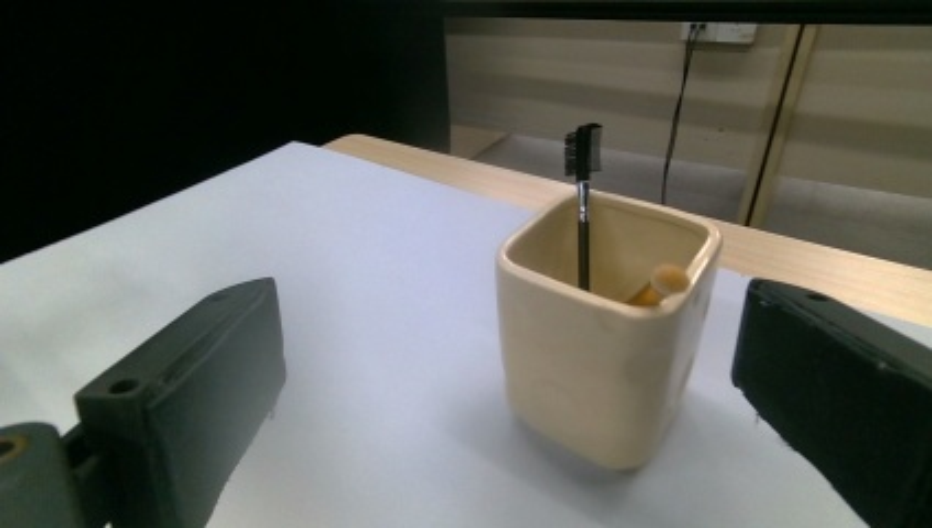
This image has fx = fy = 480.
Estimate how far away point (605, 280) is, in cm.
26.7
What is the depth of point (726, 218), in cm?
147.9
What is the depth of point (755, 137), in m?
1.28
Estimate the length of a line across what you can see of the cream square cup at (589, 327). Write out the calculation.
Physical span ≈ 12.8 cm
Endpoints: (559, 443), (624, 198)
Span in pixels = √((624 − 559)² + (443 − 198)²) = 253 px
